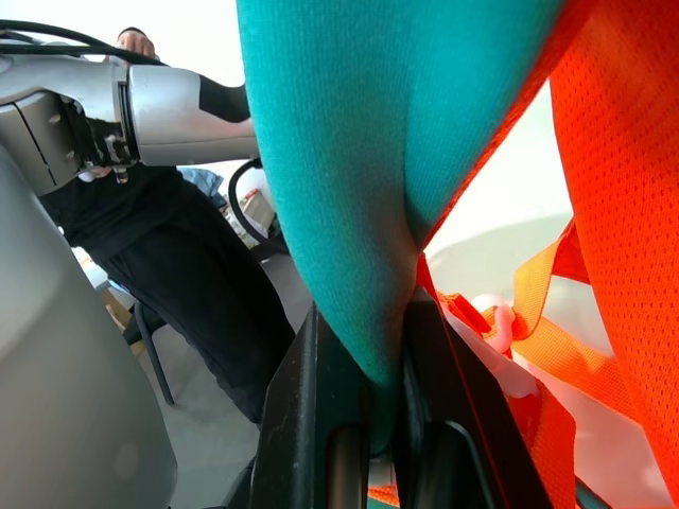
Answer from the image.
Which one is closer to the lens, point <47, 57> or point <402, 35>, in this image? point <402, 35>
In terms of distance to the camera, which is greater: the teal strap located at <340, 192> or point <202, 140>? point <202, 140>
distance camera point <138, 68>
(in cm) Round it. 26 centimeters
From this vantage point, how far off is point <330, 54>? (in cm) Round it. 5 centimeters
Tell me the distance from the viewpoint to point <472, 385>. (in cm) Round it. 6 centimeters
What distance is point <454, 388> from the camera at? (in cm) Round it. 6 centimeters
need distance the teal strap located at <340, 192> to point <202, 140>
(in cm) Round it. 24 centimeters
